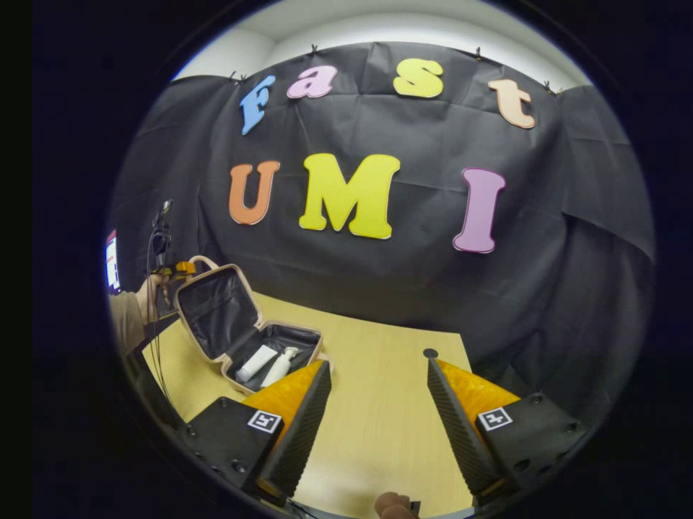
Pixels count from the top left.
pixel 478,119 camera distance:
60.5cm
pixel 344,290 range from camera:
89.8cm
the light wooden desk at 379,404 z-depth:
49.4cm
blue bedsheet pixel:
can't see any blue bedsheet
